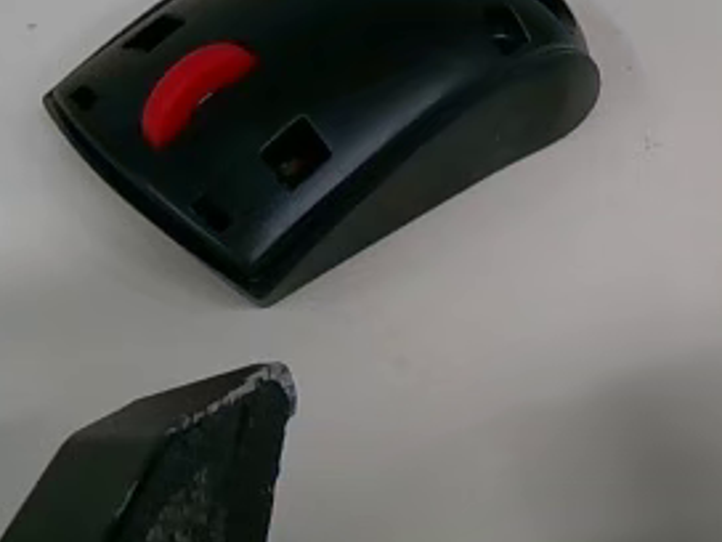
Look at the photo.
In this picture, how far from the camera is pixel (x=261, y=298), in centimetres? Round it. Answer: About 16 centimetres.
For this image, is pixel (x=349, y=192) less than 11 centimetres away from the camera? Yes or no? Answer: No
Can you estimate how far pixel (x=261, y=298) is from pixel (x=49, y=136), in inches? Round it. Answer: It comes to 2 inches.
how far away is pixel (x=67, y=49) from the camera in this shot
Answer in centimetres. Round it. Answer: I'd say 20 centimetres.
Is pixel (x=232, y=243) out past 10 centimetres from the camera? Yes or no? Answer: Yes
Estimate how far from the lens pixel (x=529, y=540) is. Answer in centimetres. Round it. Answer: 14 centimetres.
